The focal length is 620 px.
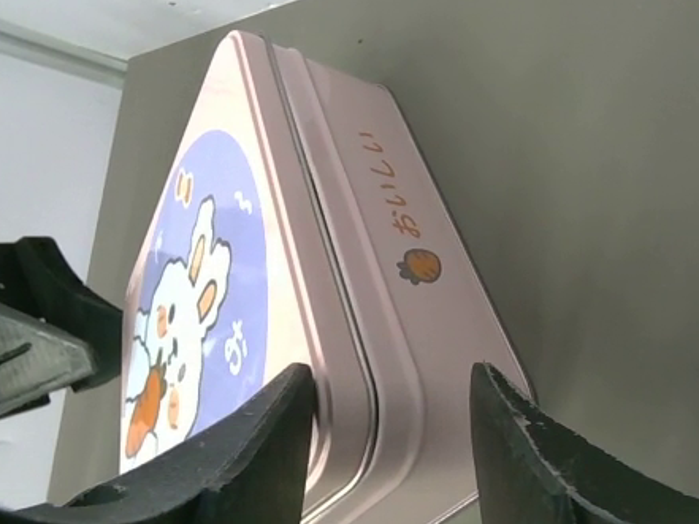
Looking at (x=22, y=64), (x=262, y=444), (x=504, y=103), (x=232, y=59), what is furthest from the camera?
(x=22, y=64)

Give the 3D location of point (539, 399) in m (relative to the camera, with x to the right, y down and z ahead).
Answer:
(0.056, 0.040, 0.176)

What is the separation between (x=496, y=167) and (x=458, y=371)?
77mm

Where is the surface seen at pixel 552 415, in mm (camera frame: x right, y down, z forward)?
(58, 44, 172)

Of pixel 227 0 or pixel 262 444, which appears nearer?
pixel 262 444

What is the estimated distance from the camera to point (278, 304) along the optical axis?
0.555 ft

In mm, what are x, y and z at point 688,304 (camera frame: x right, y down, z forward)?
(83, 10, 143)

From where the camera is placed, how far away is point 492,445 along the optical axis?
0.115 meters

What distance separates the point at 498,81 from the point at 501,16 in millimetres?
24

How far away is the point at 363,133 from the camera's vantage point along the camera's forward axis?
22.5 centimetres

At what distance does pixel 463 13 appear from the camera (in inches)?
9.25

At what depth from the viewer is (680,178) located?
0.150 metres

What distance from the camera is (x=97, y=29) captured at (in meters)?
0.600

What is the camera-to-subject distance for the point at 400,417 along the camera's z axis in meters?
0.146

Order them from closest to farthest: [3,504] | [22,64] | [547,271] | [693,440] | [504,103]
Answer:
[693,440]
[547,271]
[504,103]
[22,64]
[3,504]

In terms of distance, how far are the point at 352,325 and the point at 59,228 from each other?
27.52 inches

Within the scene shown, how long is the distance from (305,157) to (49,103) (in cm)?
64.3

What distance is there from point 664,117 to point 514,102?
5.7 cm

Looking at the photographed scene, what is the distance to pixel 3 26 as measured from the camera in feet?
2.249

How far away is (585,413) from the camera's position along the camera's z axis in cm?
16.3

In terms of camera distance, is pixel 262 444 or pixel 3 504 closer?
pixel 262 444

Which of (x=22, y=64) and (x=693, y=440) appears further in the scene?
(x=22, y=64)

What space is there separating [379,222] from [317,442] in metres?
0.077
